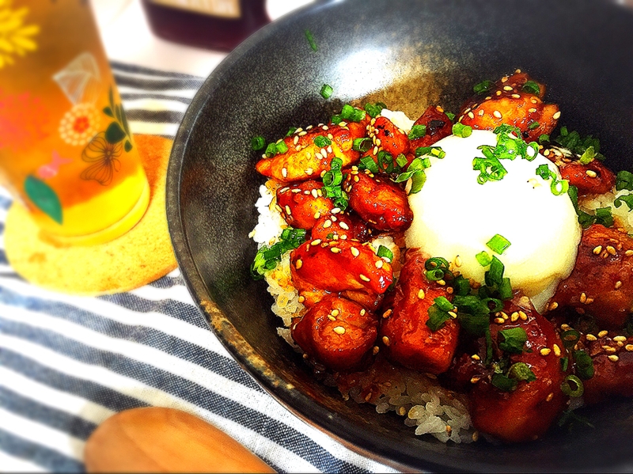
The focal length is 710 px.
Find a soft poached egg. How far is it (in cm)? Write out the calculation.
Location: (494, 214)
Edges: (426, 177), (574, 263)
Span in pixels = √((574 − 426)² + (263 − 177)²) = 171 px
Physical span ≈ 5.5 cm
Distance = focal length × physical span / span in pixels = 710 × 5.5 / 171 = 22.8 cm
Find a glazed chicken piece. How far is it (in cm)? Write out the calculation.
Location: (526, 396)
Edges: (507, 440), (542, 316)
Span in pixels = √((542 − 507)² + (440 − 316)²) = 129 px
Physical span ≈ 3.5 cm
Distance = focal length × physical span / span in pixels = 710 × 3.5 / 129 = 19.3 cm
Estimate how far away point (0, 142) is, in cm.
14.2
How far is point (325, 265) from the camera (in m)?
0.213
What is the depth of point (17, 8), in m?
0.131
